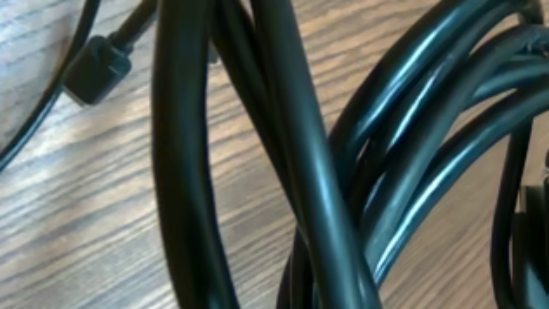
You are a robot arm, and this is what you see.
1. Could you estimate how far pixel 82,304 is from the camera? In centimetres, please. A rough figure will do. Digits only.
25
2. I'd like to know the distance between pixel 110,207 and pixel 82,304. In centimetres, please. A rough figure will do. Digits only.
4
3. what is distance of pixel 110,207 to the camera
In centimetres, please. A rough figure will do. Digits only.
26
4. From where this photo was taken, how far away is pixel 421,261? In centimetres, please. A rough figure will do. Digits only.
35
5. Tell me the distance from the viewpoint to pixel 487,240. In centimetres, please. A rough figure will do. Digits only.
38
